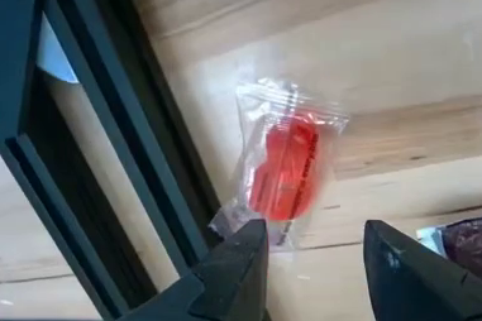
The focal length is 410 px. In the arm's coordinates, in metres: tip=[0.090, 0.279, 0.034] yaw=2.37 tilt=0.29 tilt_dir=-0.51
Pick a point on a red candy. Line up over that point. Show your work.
Red candy: pixel (286, 167)
Where the gripper would land: (347, 169)
Error right in the image: about -0.020 m
Error up in the image: about 0.004 m
Image right, in the arm's axes = (cos(yaw), sin(yaw)) = (cos(2.37), sin(2.37)) = (-0.717, 0.697)
Image up, in the arm's axes = (-sin(yaw), cos(yaw)) = (-0.697, -0.717)
Move = error right * image right + error up * image up = -0.020 * (-0.717, 0.697) + 0.004 * (-0.697, -0.717) = (0.012, -0.017) m
New position = tip + move = (0.090, 0.279) + (0.012, -0.017) = (0.102, 0.262) m
Distance to move = sqrt(0.012^2 + (-0.017)^2) = 0.021 m
Lined up before moving (within 0.02 m)? 0.021 >= 0.02, so no
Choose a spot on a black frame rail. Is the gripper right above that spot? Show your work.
Black frame rail: pixel (120, 120)
Where the gripper would land: (347, 169)
Error right in the image: about -0.078 m
Error up in the image: about 0.020 m
Image right, in the arm's axes = (cos(yaw), sin(yaw)) = (cos(2.37), sin(2.37)) = (-0.717, 0.697)
Image up, in the arm's axes = (-sin(yaw), cos(yaw)) = (-0.697, -0.717)
Move = error right * image right + error up * image up = -0.078 * (-0.717, 0.697) + 0.020 * (-0.697, -0.717) = (0.042, -0.069) m
New position = tip + move = (0.090, 0.279) + (0.042, -0.069) = (0.132, 0.210) m
Distance to move = sqrt(0.042^2 + (-0.069)^2) = 0.081 m
Lined up (within 0.02 m)? 0.081 >= 0.02, so no
